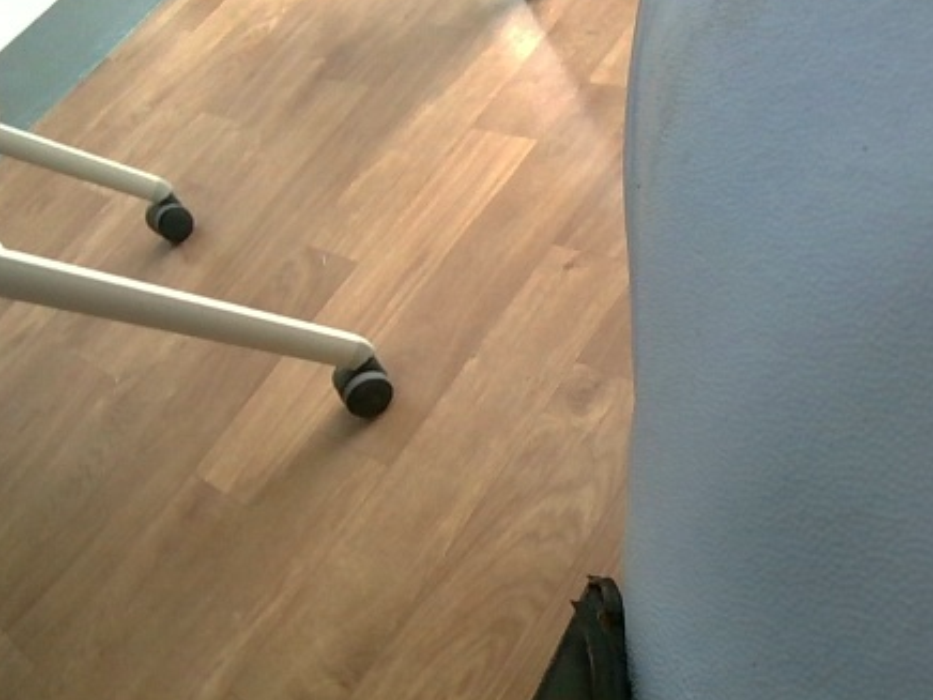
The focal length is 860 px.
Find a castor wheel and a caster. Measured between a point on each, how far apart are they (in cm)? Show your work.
Castor wheel: at (364, 386), depth ≈ 80.3 cm
Caster: at (174, 225), depth ≈ 109.8 cm
Offset across the image ≈ 38.4 cm
Depth offset = 109.8 - 80.3 = 29.5 cm
Total distance = sqrt(offset across the image^2 + depth offset^2) = sqrt(38.4^2 + 29.5^2) = 48.4 cm
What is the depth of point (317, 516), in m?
0.814
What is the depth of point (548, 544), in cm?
71.2
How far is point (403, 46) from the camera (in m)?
1.200
